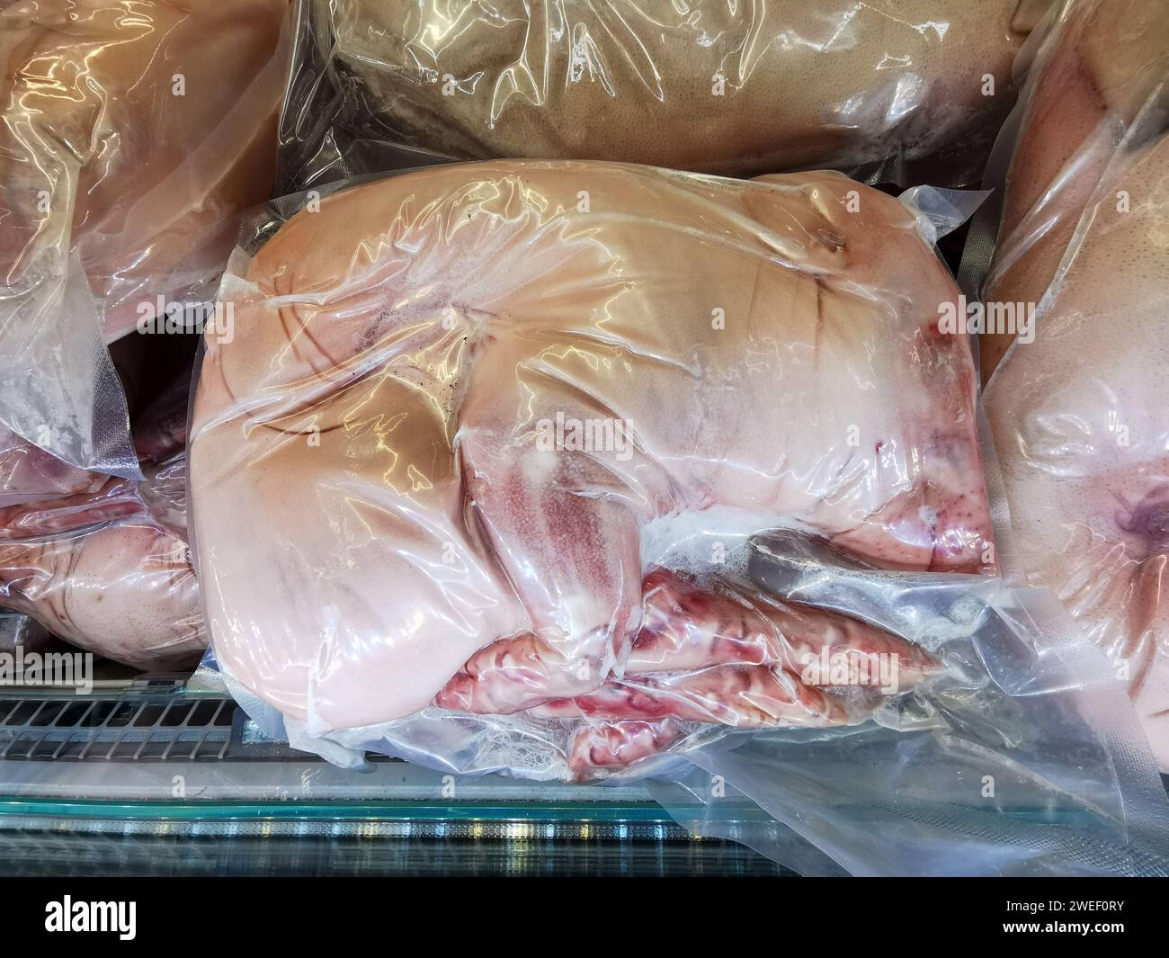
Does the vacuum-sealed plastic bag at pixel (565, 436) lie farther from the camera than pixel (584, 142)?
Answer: no
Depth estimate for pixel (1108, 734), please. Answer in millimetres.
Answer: 502mm
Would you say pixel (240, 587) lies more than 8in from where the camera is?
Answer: yes
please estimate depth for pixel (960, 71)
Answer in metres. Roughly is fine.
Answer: 0.55m
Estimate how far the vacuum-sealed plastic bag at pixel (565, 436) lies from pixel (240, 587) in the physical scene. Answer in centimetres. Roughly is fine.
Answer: 14cm
